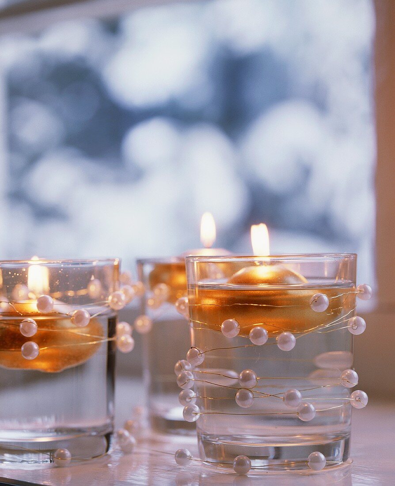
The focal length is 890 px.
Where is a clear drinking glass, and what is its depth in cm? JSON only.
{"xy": [301, 369], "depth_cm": 40.3}
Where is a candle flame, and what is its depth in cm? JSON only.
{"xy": [38, 277], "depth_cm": 42.7}
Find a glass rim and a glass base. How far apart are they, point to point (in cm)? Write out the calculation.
Glass rim: at (274, 257), depth ≈ 40.3 cm
Glass base: at (273, 451), depth ≈ 39.9 cm
Offset in the image plane ≈ 8.7 cm
Depth offset = 40.3 - 39.9 = 0.4 cm
Distance = √(offset in the image plane² + depth offset²) = √(8.7² + 0.4²) = 8.7 cm
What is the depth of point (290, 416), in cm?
39.9
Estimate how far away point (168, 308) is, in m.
0.518
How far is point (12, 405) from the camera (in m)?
0.429
